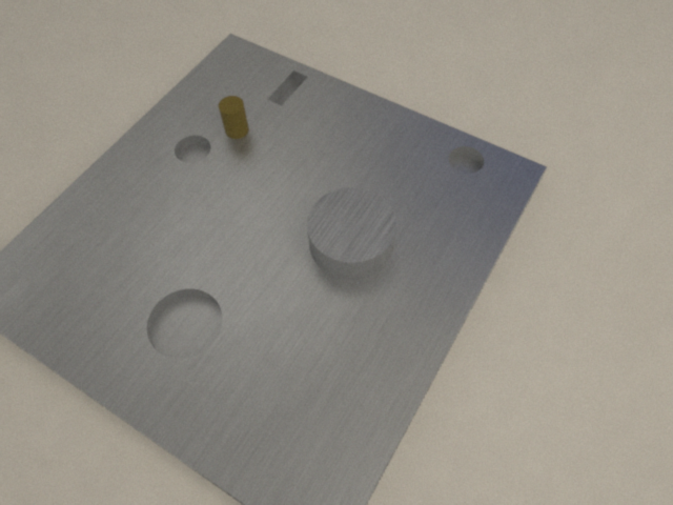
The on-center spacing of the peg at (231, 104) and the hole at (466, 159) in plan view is 4.9 inches.
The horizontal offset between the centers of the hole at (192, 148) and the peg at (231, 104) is 1.0 inches.
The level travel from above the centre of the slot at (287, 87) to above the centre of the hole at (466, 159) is 4.4 inches.
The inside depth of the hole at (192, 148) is 0.3 inches.
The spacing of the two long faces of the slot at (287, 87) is 0.4 inches.
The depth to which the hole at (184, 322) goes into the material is 0.3 inches.
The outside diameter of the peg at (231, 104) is 0.5 inches.
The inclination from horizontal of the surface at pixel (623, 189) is 0°.
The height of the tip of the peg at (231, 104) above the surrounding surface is 0.7 inches.
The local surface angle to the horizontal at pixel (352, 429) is 0°.
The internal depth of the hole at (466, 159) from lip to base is 0.3 inches.
